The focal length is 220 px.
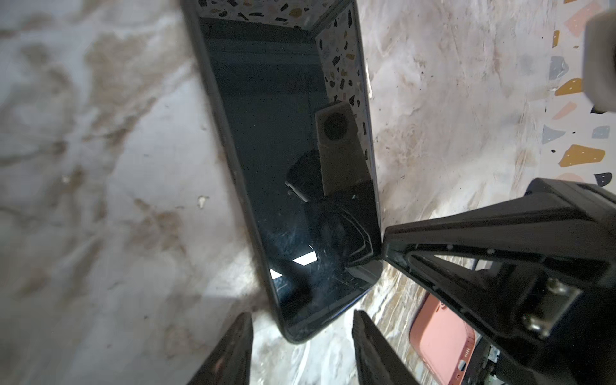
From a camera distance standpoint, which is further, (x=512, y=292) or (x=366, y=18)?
(x=366, y=18)

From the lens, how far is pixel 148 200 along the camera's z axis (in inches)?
2.90

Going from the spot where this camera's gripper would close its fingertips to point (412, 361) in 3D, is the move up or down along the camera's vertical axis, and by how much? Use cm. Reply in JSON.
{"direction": "down", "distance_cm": 8.5}

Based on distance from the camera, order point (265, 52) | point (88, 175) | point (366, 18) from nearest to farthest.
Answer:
point (88, 175)
point (265, 52)
point (366, 18)

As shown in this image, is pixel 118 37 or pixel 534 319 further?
pixel 534 319

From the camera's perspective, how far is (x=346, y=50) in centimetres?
10.3

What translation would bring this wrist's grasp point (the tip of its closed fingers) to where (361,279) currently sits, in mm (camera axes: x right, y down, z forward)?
(35, -8, 35)

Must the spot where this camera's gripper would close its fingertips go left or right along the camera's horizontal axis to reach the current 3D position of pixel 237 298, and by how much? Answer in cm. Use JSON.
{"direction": "left", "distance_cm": 2.8}

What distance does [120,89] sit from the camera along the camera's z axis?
0.067 m

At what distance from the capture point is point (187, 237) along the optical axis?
82 millimetres

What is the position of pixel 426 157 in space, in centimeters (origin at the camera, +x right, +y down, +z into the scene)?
(9.8, -3.3, 17.3)

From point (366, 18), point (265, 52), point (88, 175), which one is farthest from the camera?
point (366, 18)

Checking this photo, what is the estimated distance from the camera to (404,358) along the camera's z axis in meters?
0.189

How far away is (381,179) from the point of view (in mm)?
144

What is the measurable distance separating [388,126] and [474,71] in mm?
140

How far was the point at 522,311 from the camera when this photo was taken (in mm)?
96

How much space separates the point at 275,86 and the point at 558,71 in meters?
0.612

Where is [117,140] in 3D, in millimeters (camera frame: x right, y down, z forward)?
(-58, -18, 67)

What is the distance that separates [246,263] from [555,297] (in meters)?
0.128

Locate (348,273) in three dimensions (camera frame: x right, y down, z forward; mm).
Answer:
(25, 38, 123)

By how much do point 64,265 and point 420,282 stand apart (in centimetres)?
14.7

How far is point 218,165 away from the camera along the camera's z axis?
85mm

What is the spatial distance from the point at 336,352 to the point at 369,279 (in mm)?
48

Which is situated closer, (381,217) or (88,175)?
(88,175)

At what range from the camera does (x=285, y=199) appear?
0.332ft

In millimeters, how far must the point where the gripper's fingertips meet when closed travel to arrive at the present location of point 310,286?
22

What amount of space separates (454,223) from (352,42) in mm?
97
